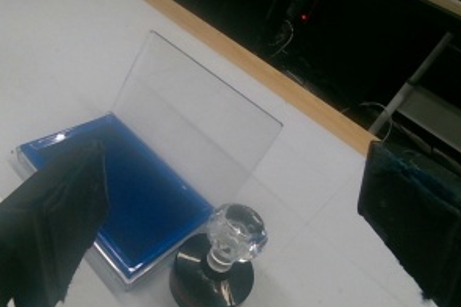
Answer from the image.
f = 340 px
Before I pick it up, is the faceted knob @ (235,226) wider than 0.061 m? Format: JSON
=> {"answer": false}
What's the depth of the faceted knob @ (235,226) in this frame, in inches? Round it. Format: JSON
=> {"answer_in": 7}
